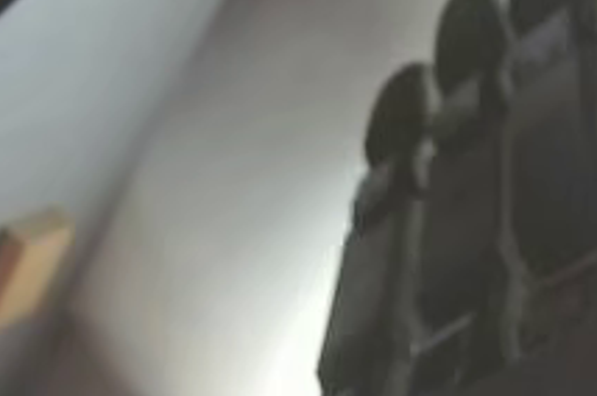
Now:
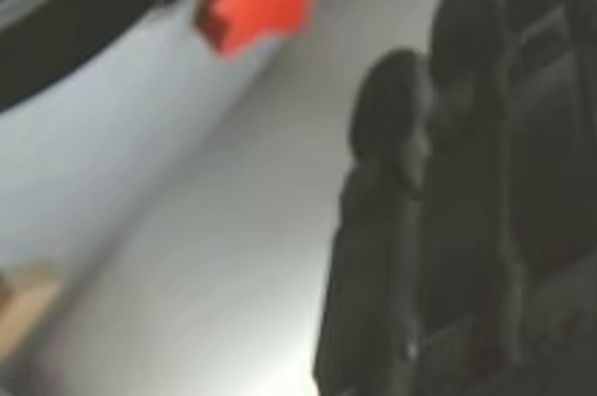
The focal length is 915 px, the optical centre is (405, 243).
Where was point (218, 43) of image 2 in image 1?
out of view
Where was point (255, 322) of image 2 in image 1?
[273, 245]
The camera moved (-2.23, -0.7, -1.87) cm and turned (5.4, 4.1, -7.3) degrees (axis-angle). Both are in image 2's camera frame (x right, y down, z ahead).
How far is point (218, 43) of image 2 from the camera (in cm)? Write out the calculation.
Match in image 1: out of view, so can't triangulate
Depth by eye ~ 33.6 cm
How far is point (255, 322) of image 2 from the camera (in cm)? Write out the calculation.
Match in image 1: (273, 245)
Lens distortion: small
Corrected for the turn = (273, 245) rotated by (-5.4, -4.1, 7.3) degrees = (200, 311)
Disparity in x = 200 - 255 = -55 px
Pixels from centre = 200 - 405 = -205 px
Depth = (focal length * move right - pixels from centre * move ahead) / disparity = (915 * (-2.23) - (-205) * (-1.87)) / (-55) = (-2040.45 - 383.35) / (-55) = -2423.8 / (-55) = 44.1 cm
